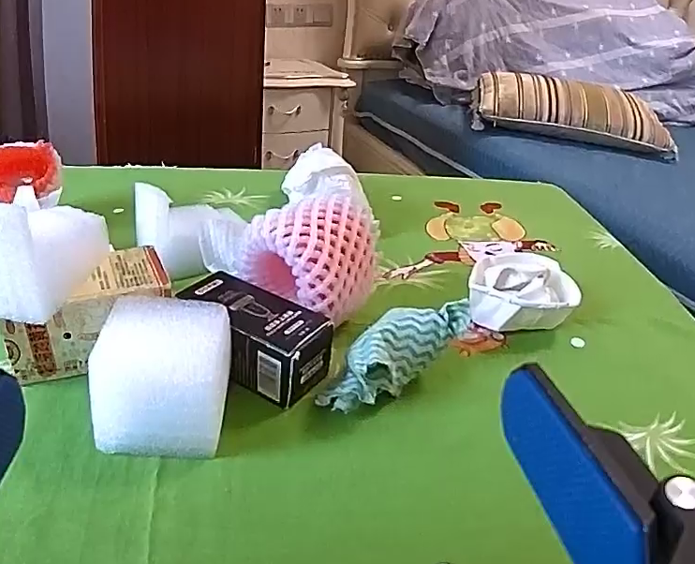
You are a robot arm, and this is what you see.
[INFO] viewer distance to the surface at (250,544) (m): 0.229
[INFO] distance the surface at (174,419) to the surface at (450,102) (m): 1.611
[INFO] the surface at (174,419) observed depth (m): 0.254
